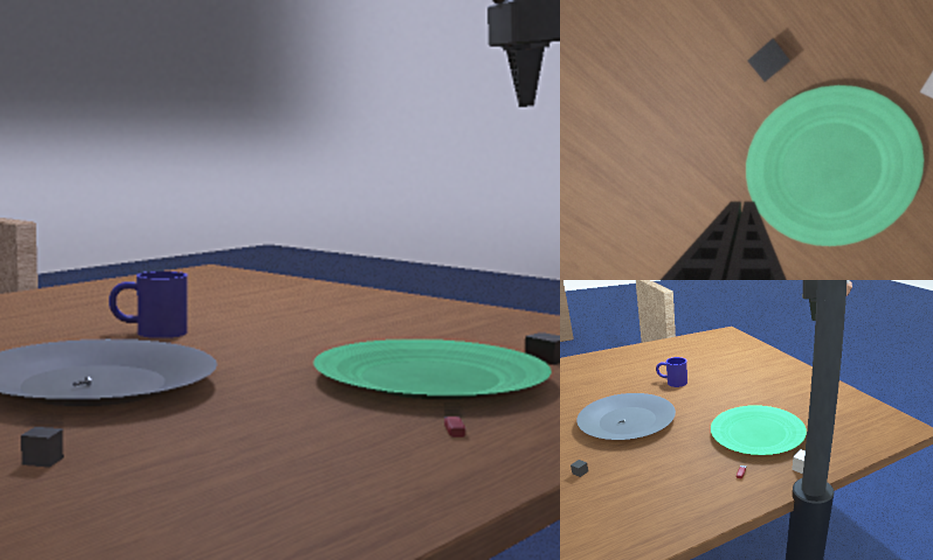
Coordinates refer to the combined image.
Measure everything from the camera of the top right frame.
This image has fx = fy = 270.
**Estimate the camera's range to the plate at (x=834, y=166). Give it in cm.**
38.5 centimeters.

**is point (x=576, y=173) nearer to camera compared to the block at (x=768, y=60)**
No.

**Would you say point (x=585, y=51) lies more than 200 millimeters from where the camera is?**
Yes.

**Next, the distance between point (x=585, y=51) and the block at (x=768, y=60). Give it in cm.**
I get 24.3 centimeters.

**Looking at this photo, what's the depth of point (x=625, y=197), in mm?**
It's about 456 millimeters away.

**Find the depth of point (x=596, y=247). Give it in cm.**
Around 49.8 centimeters.

